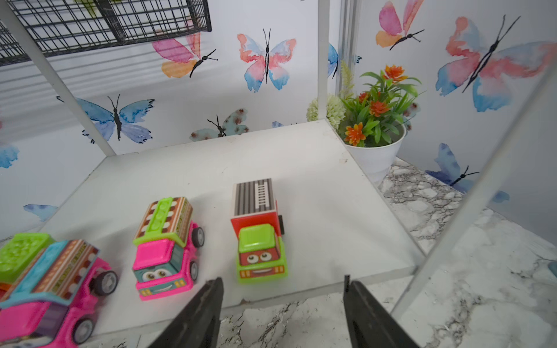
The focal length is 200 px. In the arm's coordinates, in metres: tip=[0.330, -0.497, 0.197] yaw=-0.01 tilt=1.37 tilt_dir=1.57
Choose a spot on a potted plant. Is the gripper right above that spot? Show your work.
Potted plant: pixel (376, 120)
Going straight down, the gripper lands at: (283, 306)
Error right in the picture ~ 0.136 m
Error up in the picture ~ 0.222 m
Picture right, in the arm's axes = (cos(yaw), sin(yaw)) = (cos(-0.01), sin(-0.01)) = (1.000, -0.010)
Picture up, in the arm's axes = (-sin(yaw), cos(yaw)) = (0.010, 1.000)
Move = error right * picture right + error up * picture up = 0.136 * (1.000, -0.010) + 0.222 * (0.010, 1.000) = (0.138, 0.221) m
New position = tip + move = (0.330, -0.497) + (0.138, 0.221) = (0.468, -0.276) m
Length of the move = sqrt(0.138**2 + 0.221**2) = 0.261 m
Lined up (within 0.02 m)? 0.261 >= 0.02, so no
